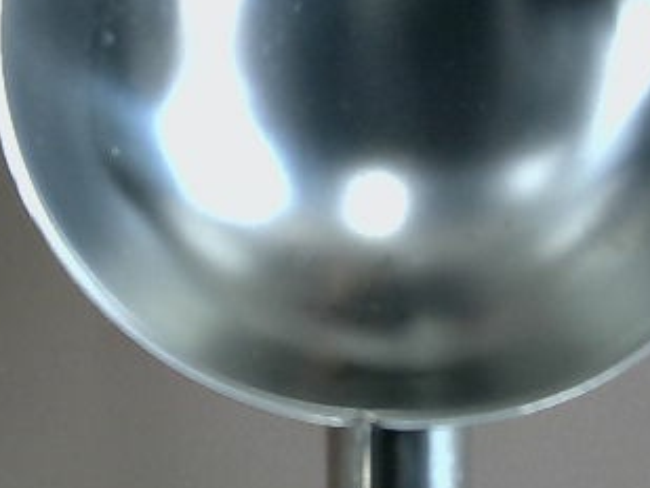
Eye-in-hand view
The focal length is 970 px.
the spot at pixel (510, 383) z distance from camera: 126 millimetres.
lens-to-spot at pixel (463, 251) distance: 133 millimetres.
distance from camera to the spot at pixel (379, 245): 132 millimetres.
lens-to-spot at pixel (181, 228) distance: 130 millimetres.
distance camera to the spot at pixel (299, 285): 131 millimetres.
distance from camera to the spot at pixel (72, 15): 127 millimetres.
estimated depth of the spot at pixel (327, 144): 133 millimetres.
